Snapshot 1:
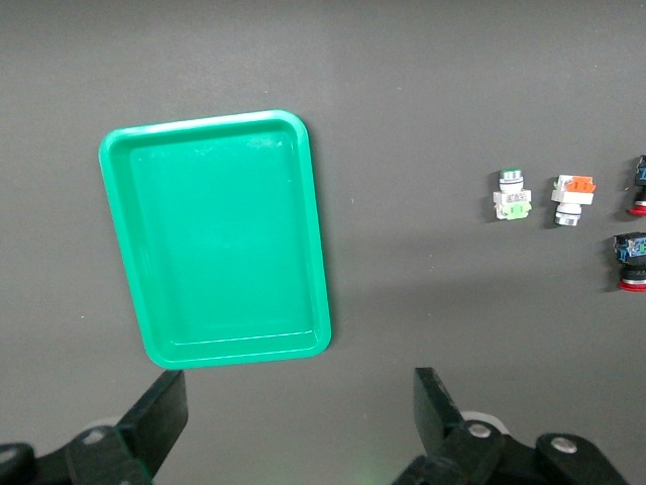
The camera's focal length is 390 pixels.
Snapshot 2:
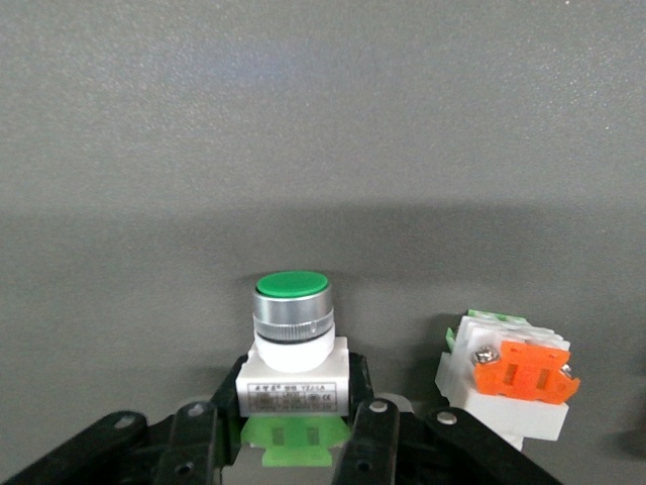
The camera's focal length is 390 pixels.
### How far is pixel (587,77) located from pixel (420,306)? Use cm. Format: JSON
{"estimate_cm": 10.2}

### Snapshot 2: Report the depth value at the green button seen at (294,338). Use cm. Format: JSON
{"estimate_cm": 12.9}

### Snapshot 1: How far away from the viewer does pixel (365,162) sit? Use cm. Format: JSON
{"estimate_cm": 51.0}

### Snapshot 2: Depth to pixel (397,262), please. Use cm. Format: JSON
{"estimate_cm": 15.0}

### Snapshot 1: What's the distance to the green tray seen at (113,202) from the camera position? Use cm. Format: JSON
{"estimate_cm": 49.7}

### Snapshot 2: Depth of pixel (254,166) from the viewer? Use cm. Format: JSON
{"estimate_cm": 14.0}

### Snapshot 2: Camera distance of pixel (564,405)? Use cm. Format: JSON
{"estimate_cm": 13.4}

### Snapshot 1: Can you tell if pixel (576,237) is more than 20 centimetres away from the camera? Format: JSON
{"estimate": true}

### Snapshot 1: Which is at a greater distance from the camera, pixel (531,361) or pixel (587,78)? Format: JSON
{"estimate": "pixel (531,361)"}

